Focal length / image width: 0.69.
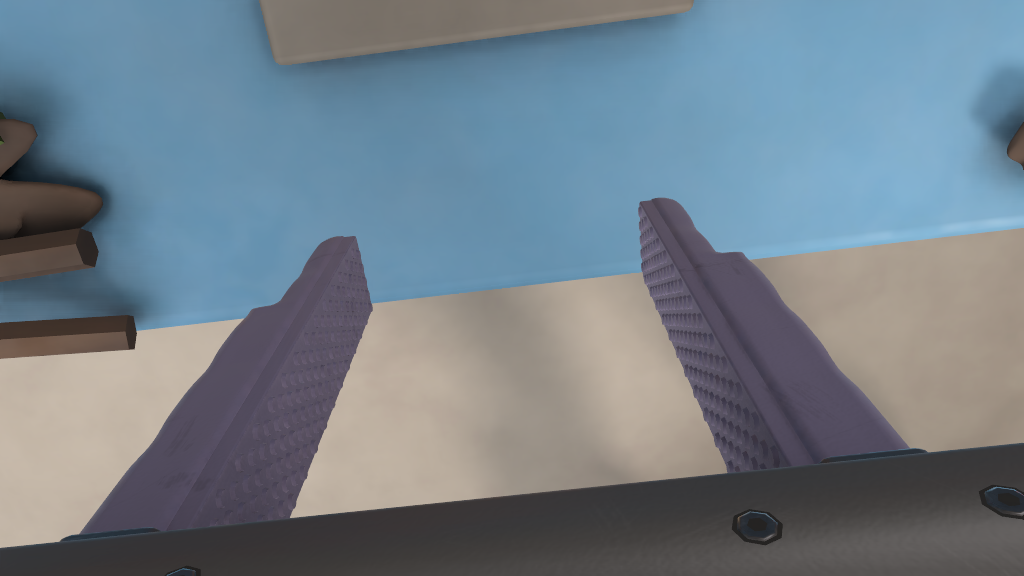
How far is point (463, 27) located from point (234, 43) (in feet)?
0.357

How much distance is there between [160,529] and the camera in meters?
0.097

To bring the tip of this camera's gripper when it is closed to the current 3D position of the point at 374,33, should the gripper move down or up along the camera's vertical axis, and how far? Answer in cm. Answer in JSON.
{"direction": "up", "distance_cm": 9.7}

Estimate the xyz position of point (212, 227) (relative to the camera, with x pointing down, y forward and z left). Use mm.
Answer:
(-31, 360, 151)

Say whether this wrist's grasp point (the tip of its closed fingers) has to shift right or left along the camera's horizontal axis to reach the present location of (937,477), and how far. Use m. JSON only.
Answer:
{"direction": "right", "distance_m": 0.047}

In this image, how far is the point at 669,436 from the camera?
92.2 centimetres

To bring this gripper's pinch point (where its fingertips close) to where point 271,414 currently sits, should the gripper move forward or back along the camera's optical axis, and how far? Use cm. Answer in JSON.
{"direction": "back", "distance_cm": 7.8}

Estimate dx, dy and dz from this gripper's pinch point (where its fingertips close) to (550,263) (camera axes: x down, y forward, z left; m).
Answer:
(-0.003, 0.161, -0.023)

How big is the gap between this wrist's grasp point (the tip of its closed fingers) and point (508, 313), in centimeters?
64.1

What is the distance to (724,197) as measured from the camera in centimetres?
35.5

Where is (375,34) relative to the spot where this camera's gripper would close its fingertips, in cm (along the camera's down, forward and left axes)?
(-9.7, 9.1, 5.4)

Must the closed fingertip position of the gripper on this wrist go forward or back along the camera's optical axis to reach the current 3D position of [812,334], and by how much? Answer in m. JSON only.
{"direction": "back", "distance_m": 0.085}

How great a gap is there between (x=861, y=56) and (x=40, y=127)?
386 mm

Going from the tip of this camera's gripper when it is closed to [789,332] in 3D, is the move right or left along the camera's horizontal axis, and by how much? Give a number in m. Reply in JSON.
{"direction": "right", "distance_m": 0.051}

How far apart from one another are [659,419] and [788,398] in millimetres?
832

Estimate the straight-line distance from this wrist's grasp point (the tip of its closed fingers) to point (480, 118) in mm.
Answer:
149

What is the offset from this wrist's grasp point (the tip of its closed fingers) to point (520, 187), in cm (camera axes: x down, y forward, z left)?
(-4.0, 14.5, -0.7)

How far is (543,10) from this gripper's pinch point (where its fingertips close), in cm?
13.9

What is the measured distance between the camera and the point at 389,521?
0.253 ft

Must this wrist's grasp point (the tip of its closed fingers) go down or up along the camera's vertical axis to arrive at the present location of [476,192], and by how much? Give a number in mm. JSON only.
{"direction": "up", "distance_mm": 38}
